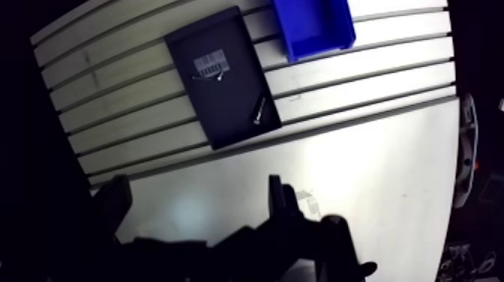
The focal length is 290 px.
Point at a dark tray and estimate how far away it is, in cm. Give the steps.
Location: (211, 46)
Endpoints: (188, 94), (260, 65)
Size in pixels = √((260 − 188)² + (94 − 65)²) = 78 px
True size ≈ 12.7 cm
Depth = focal length × true size ÷ size in pixels = 290 × 12.7 ÷ 78 = 47.2 cm
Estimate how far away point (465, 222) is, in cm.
181.2
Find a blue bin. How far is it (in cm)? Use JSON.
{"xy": [316, 22], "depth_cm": 42.5}
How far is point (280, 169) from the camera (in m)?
0.524
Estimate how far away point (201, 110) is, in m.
0.484
